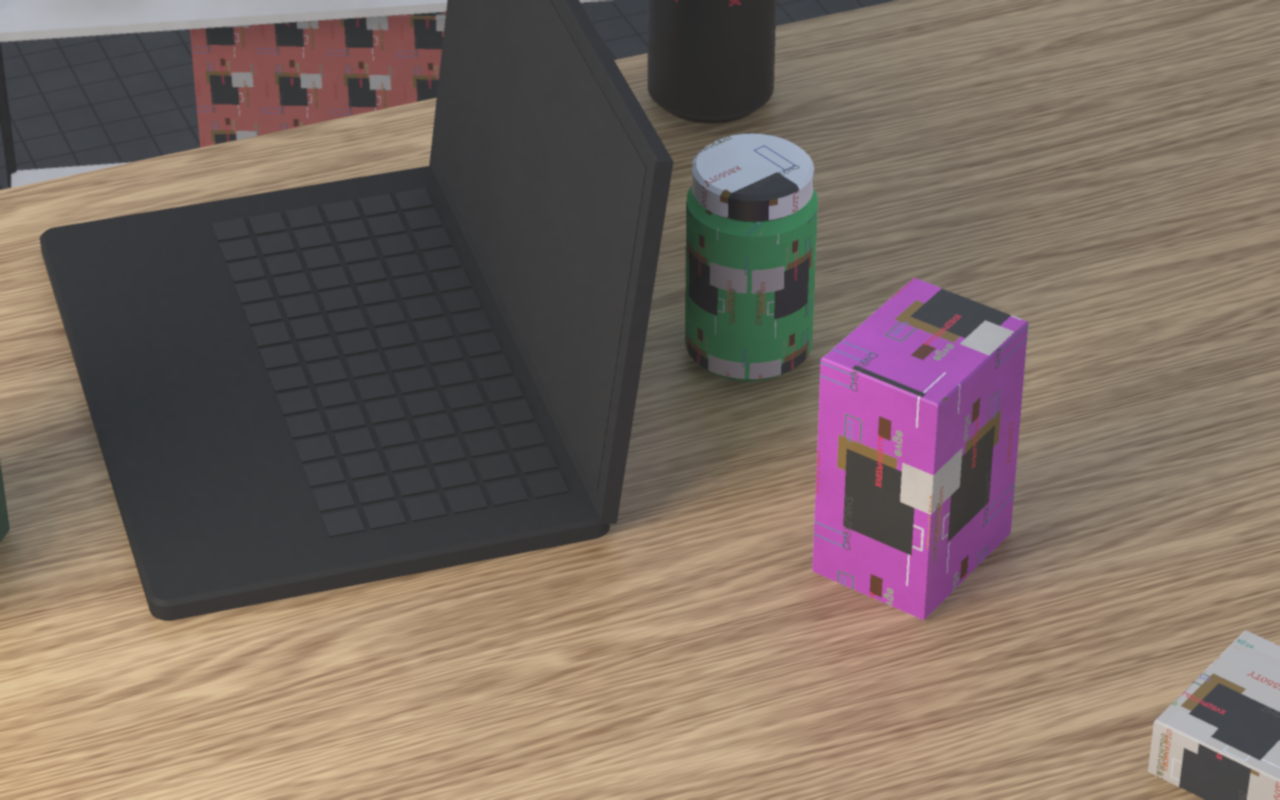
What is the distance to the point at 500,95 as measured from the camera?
1656 millimetres

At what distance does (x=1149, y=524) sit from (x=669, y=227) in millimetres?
325

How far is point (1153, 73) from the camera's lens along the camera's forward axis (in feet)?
6.185

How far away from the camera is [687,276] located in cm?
164.2

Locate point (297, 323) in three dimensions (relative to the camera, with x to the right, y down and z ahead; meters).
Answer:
(-0.166, -0.037, 1.672)

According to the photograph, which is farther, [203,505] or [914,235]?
[914,235]

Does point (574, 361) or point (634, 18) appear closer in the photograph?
point (574, 361)

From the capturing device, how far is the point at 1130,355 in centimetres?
167.4

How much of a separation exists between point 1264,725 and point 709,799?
0.754 ft

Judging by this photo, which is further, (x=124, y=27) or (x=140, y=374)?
(x=124, y=27)

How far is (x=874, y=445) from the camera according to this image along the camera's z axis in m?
1.478

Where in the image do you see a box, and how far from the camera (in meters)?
(918, 446), 1.462 meters

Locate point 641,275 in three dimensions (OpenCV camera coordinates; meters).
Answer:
(0.001, -0.053, 1.479)

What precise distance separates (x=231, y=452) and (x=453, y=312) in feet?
0.485

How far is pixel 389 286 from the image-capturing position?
1.698 m

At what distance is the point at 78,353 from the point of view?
5.428 ft

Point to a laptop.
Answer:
(384, 337)

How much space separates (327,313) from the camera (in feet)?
5.515

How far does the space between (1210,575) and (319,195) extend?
20.03 inches
